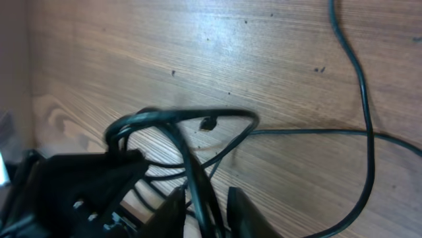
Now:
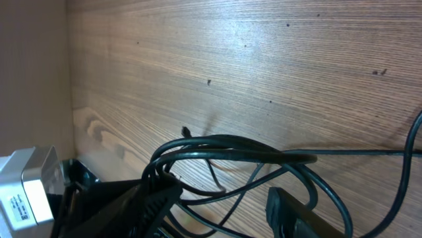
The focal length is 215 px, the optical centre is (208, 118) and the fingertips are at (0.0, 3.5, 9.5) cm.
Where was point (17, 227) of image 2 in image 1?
out of view
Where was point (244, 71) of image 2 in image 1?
[206, 63]
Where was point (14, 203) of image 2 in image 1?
out of view
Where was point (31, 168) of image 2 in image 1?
out of view
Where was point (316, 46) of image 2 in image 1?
[269, 43]
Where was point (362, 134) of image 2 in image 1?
[305, 125]
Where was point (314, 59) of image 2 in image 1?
[268, 55]
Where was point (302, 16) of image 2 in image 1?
[258, 15]
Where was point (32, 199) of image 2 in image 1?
out of view
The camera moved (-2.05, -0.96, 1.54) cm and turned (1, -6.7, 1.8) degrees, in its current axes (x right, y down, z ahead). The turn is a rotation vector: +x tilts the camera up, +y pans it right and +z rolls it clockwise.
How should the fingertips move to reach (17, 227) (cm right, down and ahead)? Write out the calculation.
Same point in image 1: out of view, so can't triangulate
Depth ≈ 13.5 cm
Right of the camera = (x − centre x) × depth ÷ focal length = (17 − 208) × 13.5 ÷ 215 = -12.0 cm
Down from the camera = (y − centre y) × depth ÷ focal length = (227 − 118) × 13.5 ÷ 215 = 6.8 cm
Offset = (right, down, depth) − fingertips = (-12.0, 6.8, 13.5) − (0.0, 3.5, 9.5) = (-12.0, 3.3, 4.0) cm
Would the fingertips close on that exact spot? no
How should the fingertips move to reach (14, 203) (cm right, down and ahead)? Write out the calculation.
Same point in image 1: out of view, so can't triangulate
Depth ≈ 12.9 cm
Right of the camera ≈ -11.8 cm
Down from the camera ≈ 5.1 cm
Offset = (right, down, depth) − fingertips = (-11.8, 5.1, 12.9) − (0.0, 3.5, 9.5) = (-11.8, 1.6, 3.4) cm
Would the fingertips close on that exact spot? no
